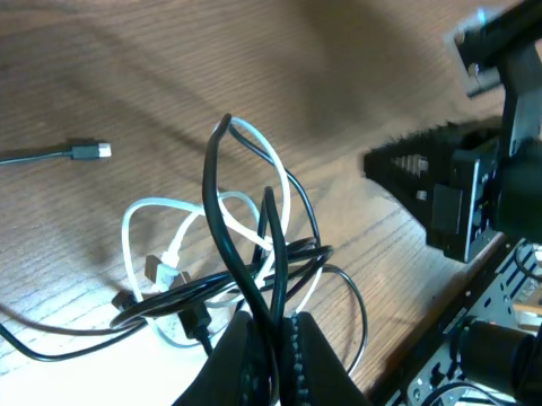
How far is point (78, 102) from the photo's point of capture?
22.8 cm

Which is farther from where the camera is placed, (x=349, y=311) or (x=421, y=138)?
(x=349, y=311)

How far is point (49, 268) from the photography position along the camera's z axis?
0.218 meters

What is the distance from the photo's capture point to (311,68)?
0.324m

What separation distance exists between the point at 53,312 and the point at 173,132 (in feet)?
0.448

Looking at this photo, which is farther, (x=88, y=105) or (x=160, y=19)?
(x=160, y=19)

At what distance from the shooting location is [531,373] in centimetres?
30.6

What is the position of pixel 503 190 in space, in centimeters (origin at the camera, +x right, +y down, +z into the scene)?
(12.3, -0.7, 19.2)

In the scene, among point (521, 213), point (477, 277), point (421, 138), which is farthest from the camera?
point (477, 277)

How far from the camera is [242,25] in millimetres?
289

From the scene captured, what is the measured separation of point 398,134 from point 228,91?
0.194 metres

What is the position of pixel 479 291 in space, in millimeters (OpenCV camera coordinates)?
(240, 102, 415)

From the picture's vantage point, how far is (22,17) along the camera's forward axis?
0.214 m

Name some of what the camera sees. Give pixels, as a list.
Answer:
- black cable (211, 187)
- white cable (162, 202)

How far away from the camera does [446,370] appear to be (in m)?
0.375

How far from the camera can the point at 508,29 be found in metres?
0.176

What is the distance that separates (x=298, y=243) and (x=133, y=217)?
0.134 metres

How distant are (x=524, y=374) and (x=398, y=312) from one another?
117mm
